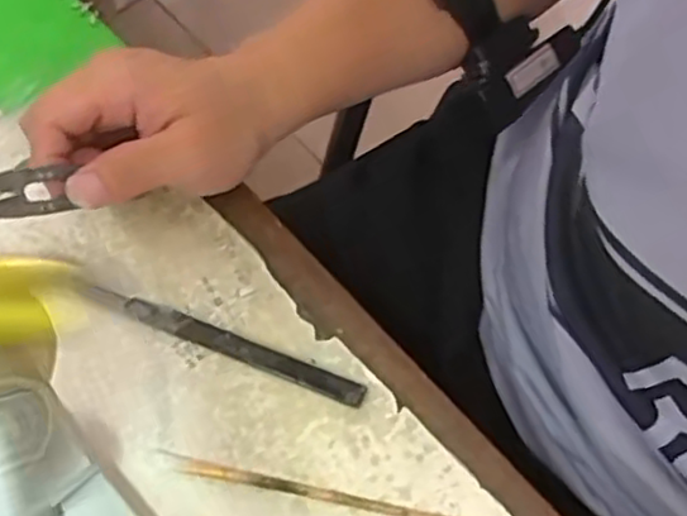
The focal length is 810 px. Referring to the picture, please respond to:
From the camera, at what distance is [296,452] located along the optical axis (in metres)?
0.38

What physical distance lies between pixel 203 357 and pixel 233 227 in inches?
2.89

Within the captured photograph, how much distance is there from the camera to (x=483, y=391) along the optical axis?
51.3 cm

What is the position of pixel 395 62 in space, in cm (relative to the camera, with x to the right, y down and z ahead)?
(2.8, -10.6, 45.3)

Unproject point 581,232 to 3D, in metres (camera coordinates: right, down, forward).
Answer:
(0.109, -0.012, 0.387)

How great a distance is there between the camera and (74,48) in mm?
463

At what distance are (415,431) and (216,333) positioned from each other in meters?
0.11

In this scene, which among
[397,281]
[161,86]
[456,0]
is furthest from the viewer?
[397,281]

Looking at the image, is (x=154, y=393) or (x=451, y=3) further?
(x=451, y=3)

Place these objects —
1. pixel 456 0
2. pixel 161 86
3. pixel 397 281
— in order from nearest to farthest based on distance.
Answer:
pixel 161 86 < pixel 456 0 < pixel 397 281

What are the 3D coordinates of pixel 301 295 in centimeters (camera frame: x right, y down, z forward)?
(-2.2, 1.9, 41.6)

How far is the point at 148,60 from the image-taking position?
1.251 ft

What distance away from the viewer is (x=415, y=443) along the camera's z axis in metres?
0.38

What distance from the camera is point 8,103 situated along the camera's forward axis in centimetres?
43.8

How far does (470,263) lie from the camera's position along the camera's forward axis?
0.52 meters

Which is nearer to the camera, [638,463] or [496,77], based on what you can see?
[638,463]

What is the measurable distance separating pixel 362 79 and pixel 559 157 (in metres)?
0.11

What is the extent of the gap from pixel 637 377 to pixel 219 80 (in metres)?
0.24

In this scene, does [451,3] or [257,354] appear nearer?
[257,354]

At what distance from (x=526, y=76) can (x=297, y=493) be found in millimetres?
259

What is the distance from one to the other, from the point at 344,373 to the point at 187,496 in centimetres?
9.5

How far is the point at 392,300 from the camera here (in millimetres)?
527

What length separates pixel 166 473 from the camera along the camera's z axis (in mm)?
374
